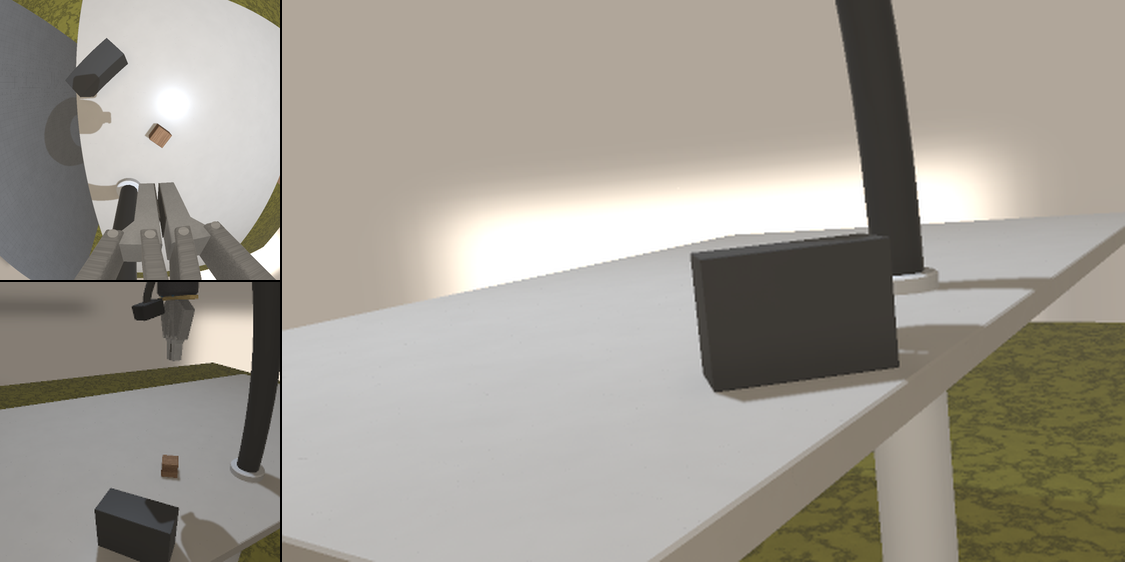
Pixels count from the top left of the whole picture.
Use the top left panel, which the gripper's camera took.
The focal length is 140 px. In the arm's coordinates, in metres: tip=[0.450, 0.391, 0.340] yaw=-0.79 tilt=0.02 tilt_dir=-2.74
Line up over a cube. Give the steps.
Cube: at (159, 135)
Where the gripper would land: (145, 119)
Offset right in the image ~ 0.038 m
Offset up in the image ~ -0.037 m
Image right, in the arm's axes = (cos(yaw), sin(yaw)) = (cos(-0.79), sin(-0.79)) = (0.704, -0.710)
Image up, in the arm's axes = (-sin(yaw), cos(yaw)) = (0.710, 0.704)
Move = offset right * image right + offset up * image up = 0.038 * (0.704, -0.710) + (-0.037) * (0.710, 0.704) = (0.000, -0.053) m
Target = tip + move = (0.450, 0.391) + (0.000, -0.053) = (0.450, 0.338) m
Length of the move = sqrt(0.000**2 + (-0.053)**2) = 0.053 m
Lined up to begin with (within 0.02 m)? 0.053 >= 0.02, so no
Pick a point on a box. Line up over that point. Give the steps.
Box: at (97, 69)
Where the gripper would land: (145, 119)
Offset right in the image ~ -0.106 m
Offset up in the image ~ 0.133 m
Image right, in the arm's axes = (cos(yaw), sin(yaw)) = (cos(-0.79), sin(-0.79)) = (0.704, -0.710)
Image up, in the arm's axes = (-sin(yaw), cos(yaw)) = (0.710, 0.704)
Move = offset right * image right + offset up * image up = -0.106 * (0.704, -0.710) + 0.133 * (0.710, 0.704) = (0.020, 0.169) m
Target = tip + move = (0.450, 0.391) + (0.020, 0.169) = (0.470, 0.560) m
Length of the move = sqrt(0.020**2 + 0.169**2) = 0.170 m
Lined up to begin with (within 0.02 m)? 0.170 >= 0.02, so no
